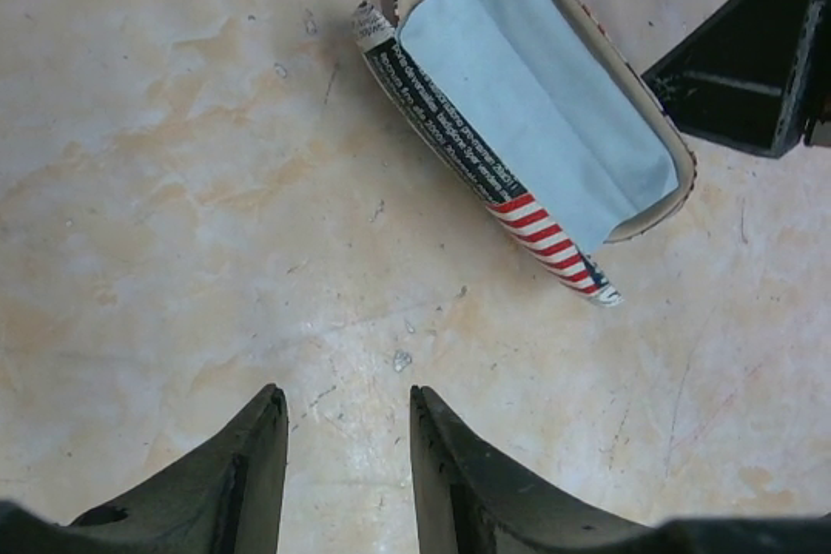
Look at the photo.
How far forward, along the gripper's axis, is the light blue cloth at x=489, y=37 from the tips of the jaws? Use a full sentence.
The forward offset of the light blue cloth at x=489, y=37 from the gripper's fingertips along the approach axis is 17.0 centimetres.
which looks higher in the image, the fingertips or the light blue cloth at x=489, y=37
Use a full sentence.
In the image, the light blue cloth at x=489, y=37 appears higher than the fingertips.
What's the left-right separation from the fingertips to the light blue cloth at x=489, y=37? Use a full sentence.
With respect to the gripper tips, the lateral displacement of the light blue cloth at x=489, y=37 is 5.7 centimetres to the right.
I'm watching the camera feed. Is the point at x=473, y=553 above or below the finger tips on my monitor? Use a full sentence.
In the photo, the point at x=473, y=553 is below the finger tips.
